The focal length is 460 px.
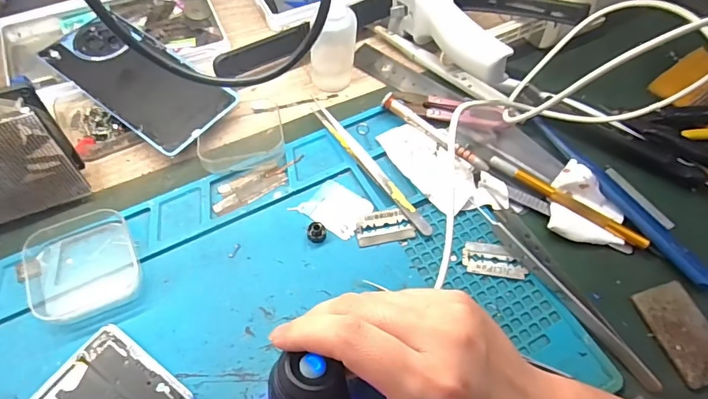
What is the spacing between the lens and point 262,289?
11.39 inches

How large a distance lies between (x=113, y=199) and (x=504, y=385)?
0.273 meters

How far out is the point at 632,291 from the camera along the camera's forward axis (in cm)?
30.8

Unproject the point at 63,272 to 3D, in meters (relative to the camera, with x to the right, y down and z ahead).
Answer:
(-0.185, 0.047, 0.279)

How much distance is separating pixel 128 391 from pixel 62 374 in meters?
0.040

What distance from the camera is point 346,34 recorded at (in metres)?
0.347

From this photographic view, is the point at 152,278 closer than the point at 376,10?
Yes

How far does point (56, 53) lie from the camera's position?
0.359m

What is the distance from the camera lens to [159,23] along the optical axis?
39.8cm

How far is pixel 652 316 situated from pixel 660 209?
0.283ft

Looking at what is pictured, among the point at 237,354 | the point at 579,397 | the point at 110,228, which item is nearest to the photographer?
the point at 579,397

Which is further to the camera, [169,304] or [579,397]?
[169,304]

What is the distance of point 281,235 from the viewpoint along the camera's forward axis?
0.308m

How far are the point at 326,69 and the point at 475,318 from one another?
0.772 ft

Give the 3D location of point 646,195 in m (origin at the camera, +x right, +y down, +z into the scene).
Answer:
(0.212, -0.003, 0.347)

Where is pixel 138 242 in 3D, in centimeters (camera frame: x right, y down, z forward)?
(-14.3, 2.8, 29.2)

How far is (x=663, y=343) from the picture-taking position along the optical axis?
0.950ft

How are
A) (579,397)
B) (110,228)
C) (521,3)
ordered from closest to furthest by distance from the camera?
(579,397) < (110,228) < (521,3)

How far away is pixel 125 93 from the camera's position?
342 millimetres

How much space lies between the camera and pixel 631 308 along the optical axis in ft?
0.990

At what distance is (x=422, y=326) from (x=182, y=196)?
197mm

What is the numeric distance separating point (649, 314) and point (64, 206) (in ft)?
1.292

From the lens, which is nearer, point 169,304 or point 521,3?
point 169,304
